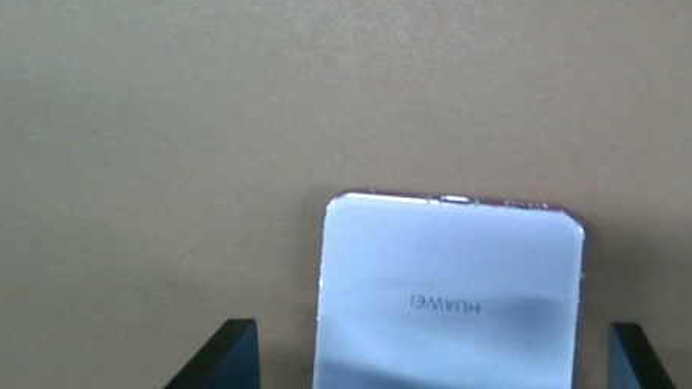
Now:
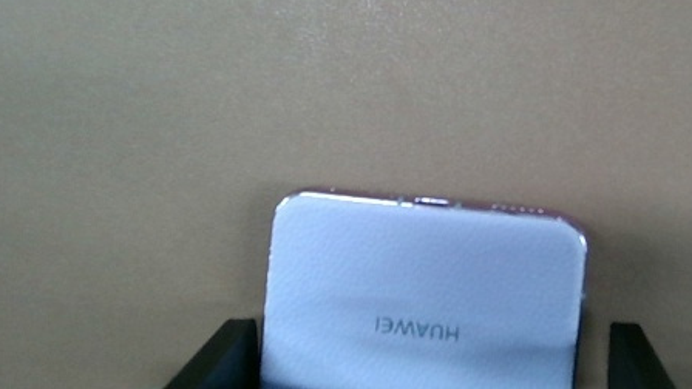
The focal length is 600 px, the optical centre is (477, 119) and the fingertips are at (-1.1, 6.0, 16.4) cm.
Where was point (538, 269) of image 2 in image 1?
[544, 253]
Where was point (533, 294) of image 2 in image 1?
[540, 274]
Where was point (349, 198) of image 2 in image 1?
[387, 197]
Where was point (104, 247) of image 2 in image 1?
[181, 242]
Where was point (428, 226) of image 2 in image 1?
[453, 219]
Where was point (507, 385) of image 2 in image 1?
[519, 353]
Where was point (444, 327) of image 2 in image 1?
[467, 302]
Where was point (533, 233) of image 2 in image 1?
[539, 224]
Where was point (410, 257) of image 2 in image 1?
[438, 244]
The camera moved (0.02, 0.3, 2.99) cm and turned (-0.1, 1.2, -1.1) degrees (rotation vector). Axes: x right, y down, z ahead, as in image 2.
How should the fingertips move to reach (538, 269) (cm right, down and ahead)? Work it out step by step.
Match in image 1: (544, 253)
Lens distortion: small
With the camera's turn undone = (544, 253) rotated by (0.1, -1.2, 1.1) degrees = (529, 253)
Parallax in y = 253 − 269 = -16 px
Pixels from centre = 253 − 119 = 134 px
Depth = (focal length × move down − pixels from centre × move ahead) / parallax = (600 × 0.3 − 134 × 2.99) / (-16) = (180 − 400.66) / (-16) = -220.66 / (-16) = 13.8 cm
Right of the camera = (x − centre x) × depth / focal length = (538 − 477) × 13.8 / 600 = 1.4 cm
Down from the camera = (y − centre y) × depth / focal length = (269 − 119) × 13.8 / 600 = 3.5 cm
Offset = (right, down, depth) − fingertips = (1.4, 3.5, 13.8) − (-1.1, 6.0, 16.4) = (2.5, -2.5, -2.6) cm
Would closing now pinch that exact spot? no
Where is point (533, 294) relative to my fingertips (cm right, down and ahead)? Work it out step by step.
Match in image 1: (540, 274)
Lens distortion: small
With the camera's turn undone = (540, 274) rotated by (0.1, -1.2, 1.1) degrees = (524, 274)
Parallax in y = 274 − 294 = -20 px
Pixels from centre = 274 − 119 = 155 px
Depth = (focal length × move down − pixels from centre × move ahead) / parallax = (600 × 0.3 − 155 × 2.99) / (-20) = (180 − 463.45) / (-20) = -283.45 / (-20) = 14.2 cm
Right of the camera = (x − centre x) × depth / focal length = (533 − 477) × 14.2 / 600 = 1.3 cm
Down from the camera = (y − centre y) × depth / focal length = (294 − 119) × 14.2 / 600 = 4.1 cm
Offset = (right, down, depth) − fingertips = (1.3, 4.1, 14.2) − (-1.1, 6.0, 16.4) = (2.4, -1.9, -2.2) cm
Would closing now pinch that exact spot? no
